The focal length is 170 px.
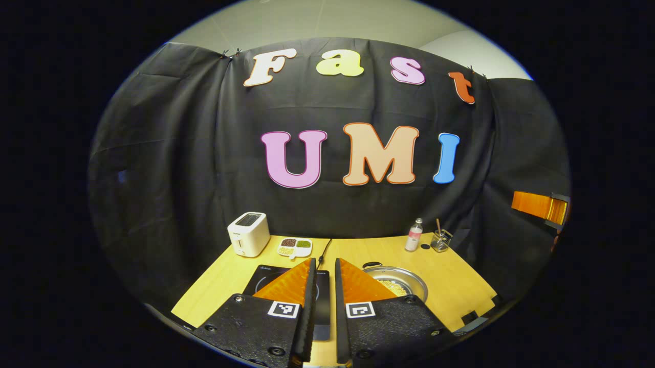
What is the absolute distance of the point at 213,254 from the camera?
71.3 cm

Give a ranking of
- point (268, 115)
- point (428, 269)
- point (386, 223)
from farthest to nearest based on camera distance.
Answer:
point (386, 223) > point (268, 115) > point (428, 269)

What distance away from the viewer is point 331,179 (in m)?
0.722

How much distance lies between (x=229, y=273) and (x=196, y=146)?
693 mm

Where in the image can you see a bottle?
[414,235]

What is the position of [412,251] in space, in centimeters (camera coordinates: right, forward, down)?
(41.0, 66.5, 35.4)

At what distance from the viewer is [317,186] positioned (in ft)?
2.420

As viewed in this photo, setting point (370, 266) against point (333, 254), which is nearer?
point (370, 266)

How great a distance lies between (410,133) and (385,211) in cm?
43.8

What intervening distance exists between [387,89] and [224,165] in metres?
0.903

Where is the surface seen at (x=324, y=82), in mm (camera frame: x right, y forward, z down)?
(-18, 598, -539)

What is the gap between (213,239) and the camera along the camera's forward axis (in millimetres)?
725

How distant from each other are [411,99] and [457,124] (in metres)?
0.285

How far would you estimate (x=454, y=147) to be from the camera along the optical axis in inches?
23.96

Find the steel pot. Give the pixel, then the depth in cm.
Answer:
(401, 283), 41.4 cm

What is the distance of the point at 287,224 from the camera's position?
2.626 ft

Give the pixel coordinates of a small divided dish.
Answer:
(295,247)

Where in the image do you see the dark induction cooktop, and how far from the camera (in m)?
(266, 278), 0.442 m

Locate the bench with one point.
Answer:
(450,286)

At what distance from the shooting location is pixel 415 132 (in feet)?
2.032

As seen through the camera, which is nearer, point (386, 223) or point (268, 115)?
point (268, 115)

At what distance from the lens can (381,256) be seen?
0.649 m

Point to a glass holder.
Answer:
[441,240]
